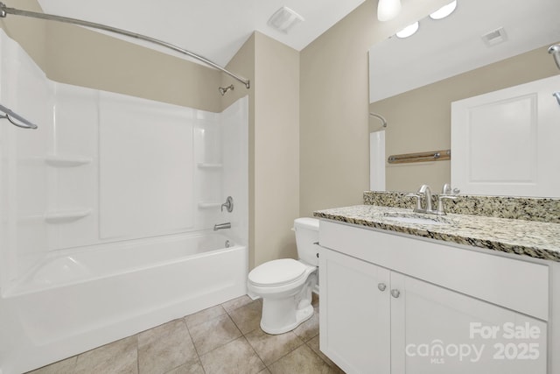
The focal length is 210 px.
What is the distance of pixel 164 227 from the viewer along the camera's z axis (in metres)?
2.18

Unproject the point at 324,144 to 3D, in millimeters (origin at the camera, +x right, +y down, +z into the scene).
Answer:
(400, -388, 1858)

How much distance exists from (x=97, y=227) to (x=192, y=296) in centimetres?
110

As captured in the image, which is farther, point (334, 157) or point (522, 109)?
point (334, 157)

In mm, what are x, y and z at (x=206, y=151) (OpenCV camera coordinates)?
(-880, -417, 2441)

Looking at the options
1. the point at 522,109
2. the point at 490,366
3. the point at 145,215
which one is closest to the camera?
the point at 490,366

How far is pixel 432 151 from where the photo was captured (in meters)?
1.19

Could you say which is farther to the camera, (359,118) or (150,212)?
(150,212)

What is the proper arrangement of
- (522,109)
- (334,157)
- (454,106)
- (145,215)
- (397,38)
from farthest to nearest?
(145,215) > (334,157) > (397,38) > (454,106) > (522,109)

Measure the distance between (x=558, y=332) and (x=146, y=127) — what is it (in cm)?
277

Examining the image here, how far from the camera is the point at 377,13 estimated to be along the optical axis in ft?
4.70

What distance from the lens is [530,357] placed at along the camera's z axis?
0.55 metres

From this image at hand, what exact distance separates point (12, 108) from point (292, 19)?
6.54ft

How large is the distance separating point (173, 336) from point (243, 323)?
18.7 inches

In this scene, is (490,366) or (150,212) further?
(150,212)

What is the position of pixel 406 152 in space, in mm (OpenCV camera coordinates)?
(807, -218, 1310)

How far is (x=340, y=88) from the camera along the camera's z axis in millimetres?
1712

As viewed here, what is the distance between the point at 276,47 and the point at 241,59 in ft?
1.25

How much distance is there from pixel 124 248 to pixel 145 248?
0.17m

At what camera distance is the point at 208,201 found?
245cm

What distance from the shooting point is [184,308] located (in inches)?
63.4

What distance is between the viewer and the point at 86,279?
4.32ft

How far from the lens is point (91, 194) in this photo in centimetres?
184
